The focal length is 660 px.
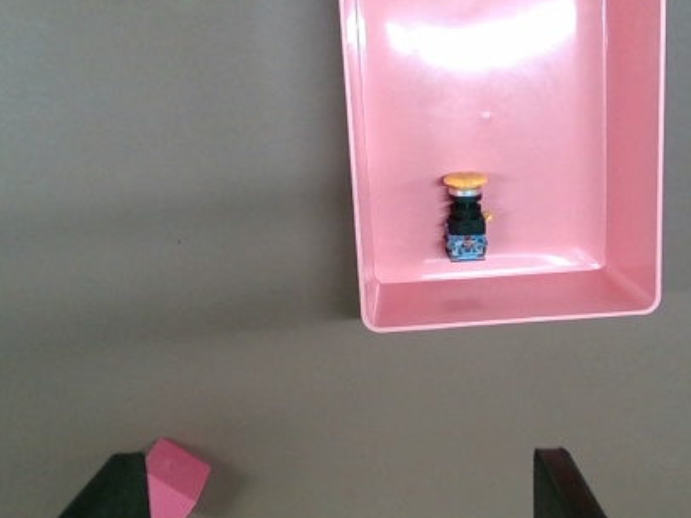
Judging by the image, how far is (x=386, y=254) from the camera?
2.014 feet

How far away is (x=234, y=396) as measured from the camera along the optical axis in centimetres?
65.7

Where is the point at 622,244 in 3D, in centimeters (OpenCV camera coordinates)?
(24.6, -1.3, 56.9)

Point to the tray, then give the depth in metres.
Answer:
[635,117], 0.517 metres

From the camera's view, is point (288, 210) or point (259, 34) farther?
point (288, 210)

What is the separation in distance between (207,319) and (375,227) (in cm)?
18.3

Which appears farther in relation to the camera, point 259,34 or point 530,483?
point 530,483

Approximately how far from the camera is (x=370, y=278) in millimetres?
572

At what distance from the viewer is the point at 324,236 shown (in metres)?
0.61

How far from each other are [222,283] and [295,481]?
0.714 feet

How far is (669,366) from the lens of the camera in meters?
0.63

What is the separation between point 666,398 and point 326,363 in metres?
0.34

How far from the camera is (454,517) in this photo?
0.68 m

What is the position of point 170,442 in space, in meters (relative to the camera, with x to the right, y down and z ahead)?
(-0.173, 0.181, 0.671)

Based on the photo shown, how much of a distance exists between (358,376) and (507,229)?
0.20m

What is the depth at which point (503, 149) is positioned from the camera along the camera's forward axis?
0.58 meters

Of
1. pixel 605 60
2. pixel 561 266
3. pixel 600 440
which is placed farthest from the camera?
pixel 600 440

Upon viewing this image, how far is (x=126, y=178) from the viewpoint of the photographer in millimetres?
606
